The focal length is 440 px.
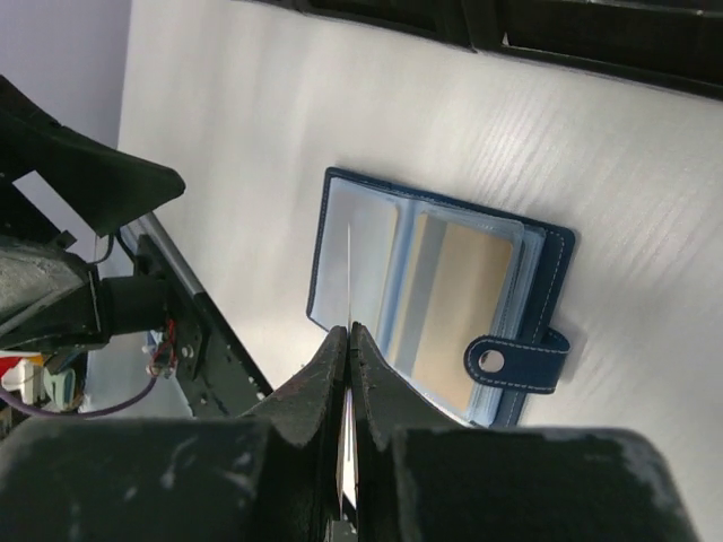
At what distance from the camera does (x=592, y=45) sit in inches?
5.43

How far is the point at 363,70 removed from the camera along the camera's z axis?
25.5 centimetres

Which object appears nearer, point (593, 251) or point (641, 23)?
point (641, 23)

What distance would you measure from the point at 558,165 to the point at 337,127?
14.4cm

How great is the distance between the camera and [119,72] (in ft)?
2.025

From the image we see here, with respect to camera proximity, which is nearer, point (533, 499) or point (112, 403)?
point (533, 499)

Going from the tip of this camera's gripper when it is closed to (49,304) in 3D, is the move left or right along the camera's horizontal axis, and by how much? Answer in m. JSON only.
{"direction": "left", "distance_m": 0.125}

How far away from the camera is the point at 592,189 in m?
0.170

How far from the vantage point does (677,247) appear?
0.152 meters

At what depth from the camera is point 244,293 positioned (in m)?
0.379

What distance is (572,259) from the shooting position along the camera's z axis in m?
0.177

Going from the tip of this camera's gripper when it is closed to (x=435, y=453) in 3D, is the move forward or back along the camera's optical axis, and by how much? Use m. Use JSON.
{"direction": "back", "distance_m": 0.117}

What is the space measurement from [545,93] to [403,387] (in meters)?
0.148

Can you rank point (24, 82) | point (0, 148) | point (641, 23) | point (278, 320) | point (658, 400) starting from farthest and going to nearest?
point (24, 82) → point (278, 320) → point (0, 148) → point (658, 400) → point (641, 23)

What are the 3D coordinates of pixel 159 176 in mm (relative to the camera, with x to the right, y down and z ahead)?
(-109, -53, 238)

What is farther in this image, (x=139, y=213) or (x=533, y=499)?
(x=139, y=213)

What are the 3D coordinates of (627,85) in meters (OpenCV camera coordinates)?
(0.096, -0.069, 0.159)

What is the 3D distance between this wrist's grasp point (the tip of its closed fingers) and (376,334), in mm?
105

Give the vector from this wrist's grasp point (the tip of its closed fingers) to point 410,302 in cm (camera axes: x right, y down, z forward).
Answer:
(2.9, -0.6, 8.3)

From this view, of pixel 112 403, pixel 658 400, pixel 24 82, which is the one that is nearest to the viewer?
pixel 658 400

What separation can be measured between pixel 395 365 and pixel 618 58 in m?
0.170

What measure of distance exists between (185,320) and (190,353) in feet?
0.114

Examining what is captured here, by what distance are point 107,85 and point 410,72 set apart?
1.858ft

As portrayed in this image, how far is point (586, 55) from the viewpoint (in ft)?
0.467

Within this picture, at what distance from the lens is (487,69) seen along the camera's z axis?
0.198 m

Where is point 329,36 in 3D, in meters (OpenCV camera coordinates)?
(-0.020, -0.149, 0.275)

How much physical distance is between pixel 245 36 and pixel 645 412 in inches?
14.21
